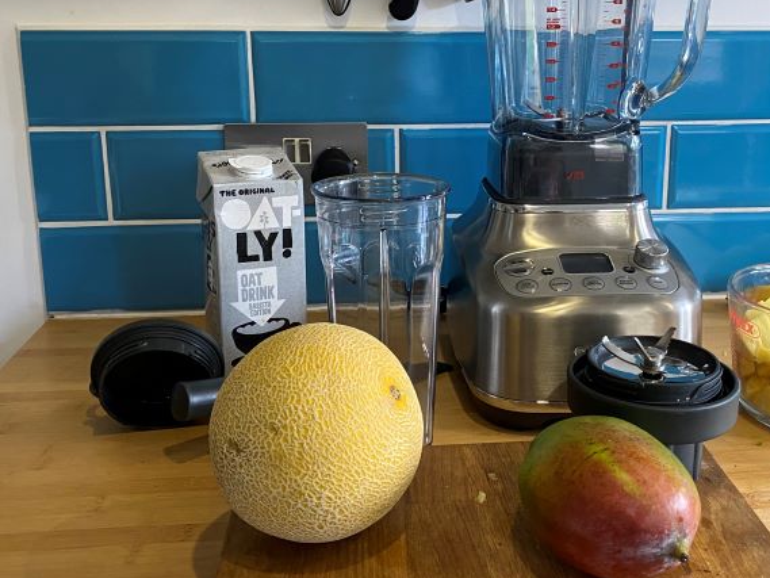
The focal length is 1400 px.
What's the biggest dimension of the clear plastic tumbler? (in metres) Approximately 0.199m.
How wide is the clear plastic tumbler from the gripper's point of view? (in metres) Close to 0.086m.
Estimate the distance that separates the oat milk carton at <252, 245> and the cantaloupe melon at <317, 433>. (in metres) 0.228m
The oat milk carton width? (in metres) It's about 0.072m across.
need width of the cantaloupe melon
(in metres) Somewhere near 0.136m.
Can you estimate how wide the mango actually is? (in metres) Just about 0.092m.
